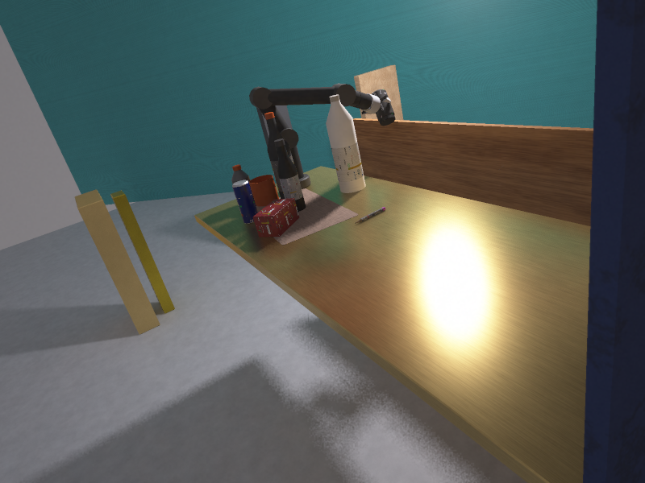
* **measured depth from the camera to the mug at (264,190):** 1.5 metres
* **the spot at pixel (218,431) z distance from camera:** 1.8 metres
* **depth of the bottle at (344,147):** 1.4 metres
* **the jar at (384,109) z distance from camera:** 1.6 metres
